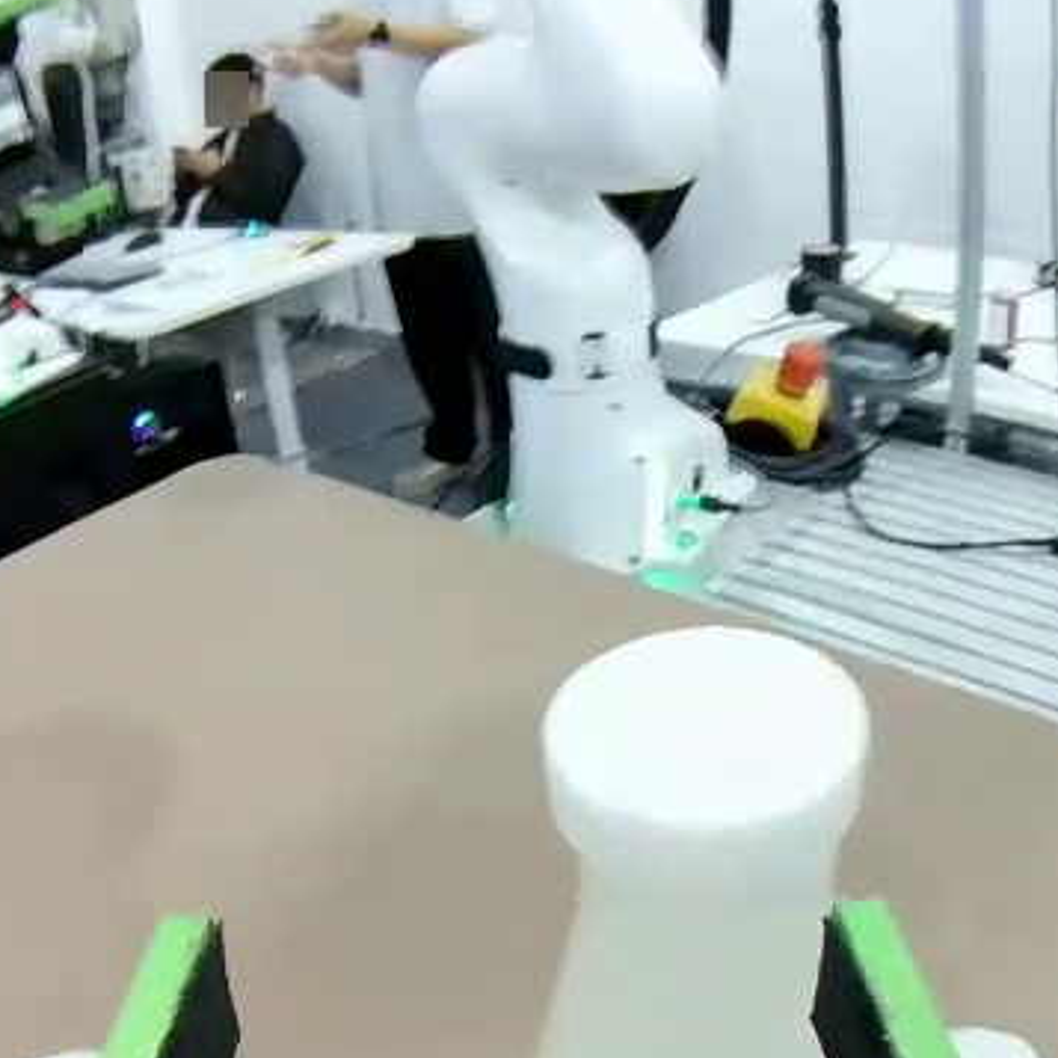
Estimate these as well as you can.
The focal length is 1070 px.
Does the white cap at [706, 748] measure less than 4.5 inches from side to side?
Yes.
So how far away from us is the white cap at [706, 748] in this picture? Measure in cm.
16 centimetres.
